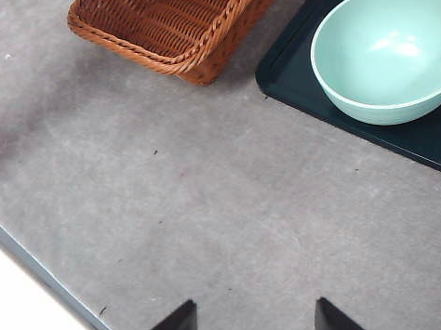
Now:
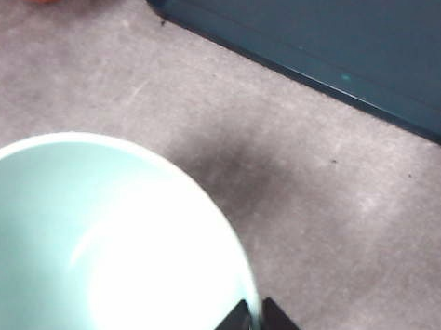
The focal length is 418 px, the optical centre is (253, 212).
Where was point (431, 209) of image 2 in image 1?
[410, 196]
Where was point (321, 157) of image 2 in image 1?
[349, 167]
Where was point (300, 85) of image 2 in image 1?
[340, 130]
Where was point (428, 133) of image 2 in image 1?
[410, 154]
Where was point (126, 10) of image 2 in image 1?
[247, 91]
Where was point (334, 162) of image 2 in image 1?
[356, 170]
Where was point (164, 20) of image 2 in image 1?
[267, 96]
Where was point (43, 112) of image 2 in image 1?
[195, 141]
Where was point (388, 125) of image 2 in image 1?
[388, 151]
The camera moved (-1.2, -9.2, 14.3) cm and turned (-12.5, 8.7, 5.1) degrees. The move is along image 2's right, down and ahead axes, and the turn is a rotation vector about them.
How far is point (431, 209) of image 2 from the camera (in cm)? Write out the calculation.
Same point in image 1: (410, 196)
Lens distortion: small
Without the rotation = (410, 196) rotated by (12.5, -8.7, -5.1) degrees = (339, 94)
Parallax in y = 94 - 209 = -115 px
Pixels from centre = 94 - 212 = -118 px
Depth = (focal length · move down - pixels from centre · move ahead) / parallax = (418 · (-9.2) - (-118) · 14.3) / (-115) = (-3845.6 - (-1687.4)) / (-115) = -2158.2 / (-115) = 18.8 cm
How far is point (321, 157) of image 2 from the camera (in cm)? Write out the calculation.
Same point in image 1: (349, 167)
Lens distortion: small
Without the rotation = (349, 167) rotated by (12.5, -8.7, -5.1) degrees = (278, 67)
Parallax in y = 67 - 157 = -90 px
Pixels from centre = 67 - 212 = -145 px
Depth = (focal length · move down - pixels from centre · move ahead) / parallax = (418 · (-9.2) - (-145) · 14.3) / (-90) = (-3845.6 - (-2073.5)) / (-90) = -1772.1 / (-90) = 19.7 cm
